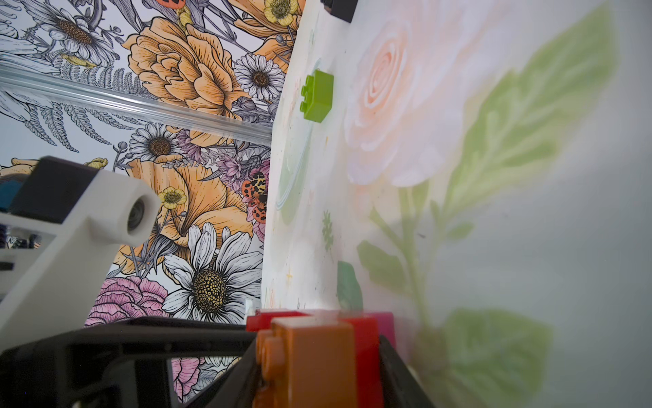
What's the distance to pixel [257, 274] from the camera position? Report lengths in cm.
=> Its depth is about 65.0 centimetres.
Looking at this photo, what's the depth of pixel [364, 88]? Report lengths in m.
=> Somewhere near 0.160 metres.
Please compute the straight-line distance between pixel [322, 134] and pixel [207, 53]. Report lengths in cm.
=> They're about 41.8 centimetres apart.
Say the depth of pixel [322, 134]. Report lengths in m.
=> 0.241 metres, roughly.
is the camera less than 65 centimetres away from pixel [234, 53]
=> yes
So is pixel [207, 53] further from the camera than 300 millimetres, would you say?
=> yes
